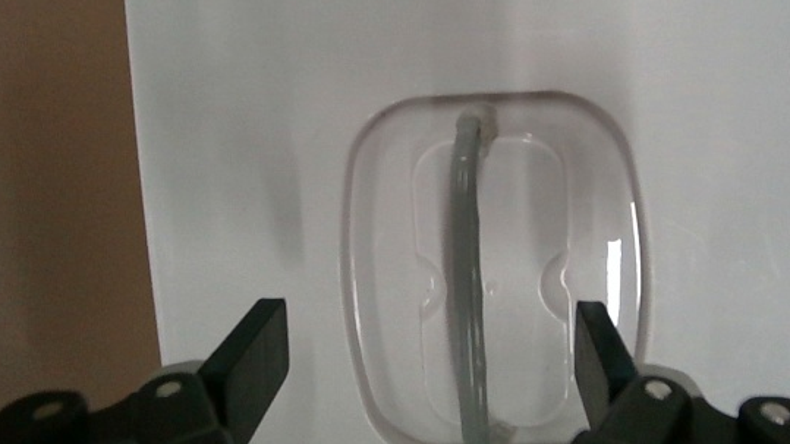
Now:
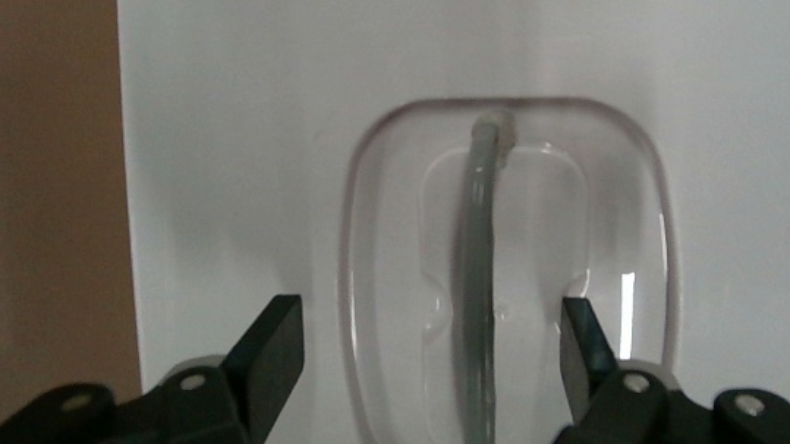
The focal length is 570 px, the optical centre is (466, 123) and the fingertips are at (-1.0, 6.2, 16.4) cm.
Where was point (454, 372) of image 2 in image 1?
[449, 344]
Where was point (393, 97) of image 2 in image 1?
[384, 96]
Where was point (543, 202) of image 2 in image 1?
[524, 187]
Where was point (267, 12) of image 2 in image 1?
[265, 20]
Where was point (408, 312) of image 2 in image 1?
[405, 292]
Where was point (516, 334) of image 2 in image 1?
[504, 307]
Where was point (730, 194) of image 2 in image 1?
[693, 176]
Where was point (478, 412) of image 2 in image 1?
[472, 378]
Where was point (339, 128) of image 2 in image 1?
[336, 126]
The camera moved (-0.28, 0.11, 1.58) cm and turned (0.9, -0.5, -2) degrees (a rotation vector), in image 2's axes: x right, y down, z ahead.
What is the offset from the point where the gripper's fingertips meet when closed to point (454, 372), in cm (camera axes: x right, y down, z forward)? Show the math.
Match in image 1: (449, 344)
Lens distortion: small
With the camera's turn undone = (449, 344) rotated by (-0.9, 0.5, 2) degrees = (446, 354)
Disparity in y = 354 - 372 = -18 px
Pixels from centre = 354 - 123 = 231 px
Depth = (focal length * move down - pixels from centre * move ahead) / disparity = (570 * 0.11 - 231 * 1.58) / (-18) = (62.7 - 364.98) / (-18) = -302.28 / (-18) = 16.8 cm
Right of the camera = (x - centre x) * depth / focal length = (454 - 466) * 16.8 / 570 = -0.4 cm
Down from the camera = (y - centre y) * depth / focal length = (372 - 123) * 16.8 / 570 = 7.3 cm
Offset = (right, down, depth) - fingertips = (-0.4, 7.3, 16.8) - (-1.0, 6.2, 16.4) = (0.6, 1.1, 0.4) cm
Between the fingers? maybe
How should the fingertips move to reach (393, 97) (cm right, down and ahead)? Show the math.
Match in image 1: (384, 96)
Lens distortion: small
With the camera's turn undone = (384, 96) rotated by (-0.9, 0.5, 2) degrees = (390, 102)
Disparity in y = 102 - 97 = 5 px, too small to triangulate
Estimated depth ≈ 16.2 cm
Right of the camera = (x - centre x) * depth / focal length = (393 - 466) * 16.2 / 570 = -2.1 cm
Down from the camera = (y - centre y) * depth / focal length = (97 - 123) * 16.2 / 570 = -0.7 cm
Offset = (right, down, depth) - fingertips = (-2.1, -0.7, 16.2) - (-1.0, 6.2, 16.4) = (-1.1, -6.9, -0.2) cm
Between the fingers? no
